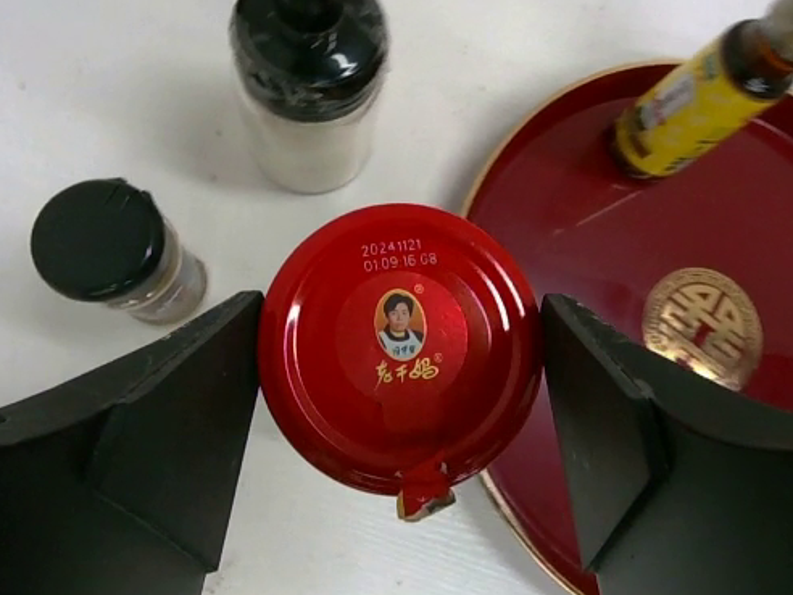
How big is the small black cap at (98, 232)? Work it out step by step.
Actual span ~ 4.0 cm
Opposite edges: (98, 179), (98, 300)
Apparent span = 300 - 179 = 121 px
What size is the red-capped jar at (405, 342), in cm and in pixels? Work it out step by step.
Actual span ~ 6.1 cm
Opposite edges: (300, 454), (497, 245)
Apparent span = sqrt((497 - 300)**2 + (454 - 245)**2) = 287 px
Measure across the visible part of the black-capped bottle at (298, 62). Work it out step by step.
Actual span ~ 5.6 cm
Opposite edges: (237, 72), (388, 49)
Apparent span = sqrt((388 - 237)**2 + (72 - 49)**2) = 153 px
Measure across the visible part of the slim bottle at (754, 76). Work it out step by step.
Actual span ~ 3.6 cm
Opposite edges: (722, 34), (773, 102)
Apparent span = sqrt((773 - 722)**2 + (102 - 34)**2) = 85 px
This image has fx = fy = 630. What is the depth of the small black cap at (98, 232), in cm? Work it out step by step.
Distance = focal length * actual span / apparent span = 630 * 4.0 / 121 = 20.8 cm
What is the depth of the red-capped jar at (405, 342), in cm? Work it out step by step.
Distance = focal length * actual span / apparent span = 630 * 6.1 / 287 = 13.4 cm
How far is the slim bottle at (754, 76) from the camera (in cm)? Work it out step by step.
Distance = focal length * actual span / apparent span = 630 * 3.6 / 85 = 26.7 cm
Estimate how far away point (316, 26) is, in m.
0.21
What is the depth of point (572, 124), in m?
0.36
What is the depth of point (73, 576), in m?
0.07
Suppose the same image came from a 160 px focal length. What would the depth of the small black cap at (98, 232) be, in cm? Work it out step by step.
Distance = focal length * actual span / apparent span = 160 * 4.0 / 121 = 5.3 cm
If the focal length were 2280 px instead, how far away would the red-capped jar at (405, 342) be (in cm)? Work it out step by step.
Distance = focal length * actual span / apparent span = 2280 * 6.1 / 287 = 48.5 cm
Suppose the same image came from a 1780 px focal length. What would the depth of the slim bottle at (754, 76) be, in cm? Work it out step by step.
Distance = focal length * actual span / apparent span = 1780 * 3.6 / 85 = 75.4 cm
